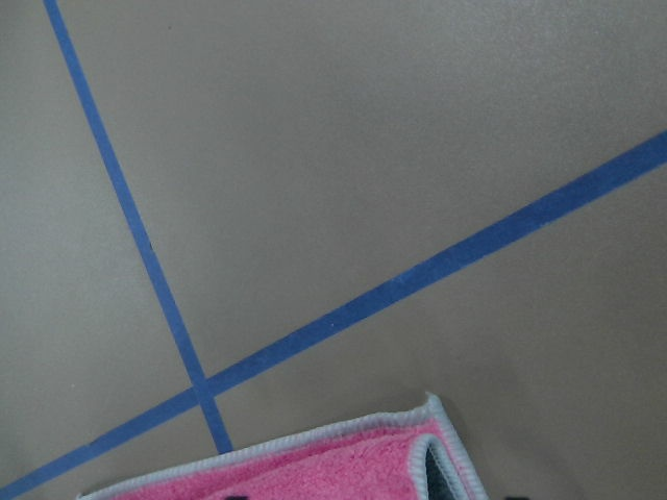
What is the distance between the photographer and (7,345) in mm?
327

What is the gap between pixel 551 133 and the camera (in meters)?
0.18

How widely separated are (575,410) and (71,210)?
0.968 ft

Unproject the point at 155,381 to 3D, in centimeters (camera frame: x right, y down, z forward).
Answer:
(-9.9, 7.5, 26.8)

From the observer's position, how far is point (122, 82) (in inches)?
11.20

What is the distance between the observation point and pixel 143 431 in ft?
0.89

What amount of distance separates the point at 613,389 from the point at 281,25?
0.21m

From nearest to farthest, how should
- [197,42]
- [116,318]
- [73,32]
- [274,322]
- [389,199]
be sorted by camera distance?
1. [389,199]
2. [274,322]
3. [197,42]
4. [116,318]
5. [73,32]

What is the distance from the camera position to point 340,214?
222 mm

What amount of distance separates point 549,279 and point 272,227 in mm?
127

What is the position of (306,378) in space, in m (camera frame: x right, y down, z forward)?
(-0.013, 0.062, 0.227)

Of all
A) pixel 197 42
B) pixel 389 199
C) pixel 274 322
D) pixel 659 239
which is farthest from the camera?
pixel 197 42

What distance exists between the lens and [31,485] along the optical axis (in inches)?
12.34

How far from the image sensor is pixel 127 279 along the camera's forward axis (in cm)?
27.9

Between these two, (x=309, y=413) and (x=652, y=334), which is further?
(x=309, y=413)

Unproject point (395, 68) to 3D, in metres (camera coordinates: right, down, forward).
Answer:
(0.027, -0.080, 0.213)

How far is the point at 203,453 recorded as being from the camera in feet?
0.83

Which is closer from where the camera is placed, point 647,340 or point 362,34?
point 647,340

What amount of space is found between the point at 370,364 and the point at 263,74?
151mm

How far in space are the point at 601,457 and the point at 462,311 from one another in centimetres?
7.2

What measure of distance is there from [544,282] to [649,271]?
35 millimetres

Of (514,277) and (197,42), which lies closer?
(514,277)

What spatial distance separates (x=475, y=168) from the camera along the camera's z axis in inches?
7.75
